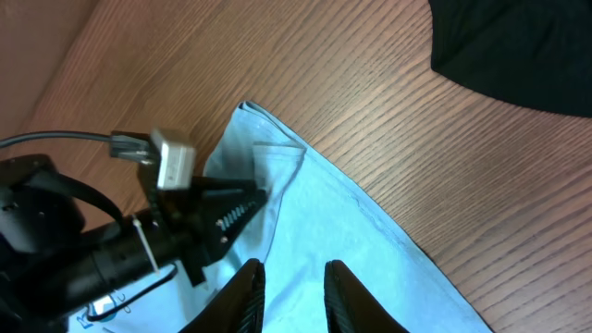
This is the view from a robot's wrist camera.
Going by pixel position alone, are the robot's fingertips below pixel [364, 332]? No.
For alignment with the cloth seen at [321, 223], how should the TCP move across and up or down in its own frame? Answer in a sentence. Shift 1.2 inches to the right and 4.9 inches down.
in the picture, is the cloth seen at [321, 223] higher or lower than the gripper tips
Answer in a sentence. In the picture, the cloth seen at [321, 223] appears higher than the gripper tips.
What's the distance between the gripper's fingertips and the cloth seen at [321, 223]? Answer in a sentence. I estimate 9.4 inches.
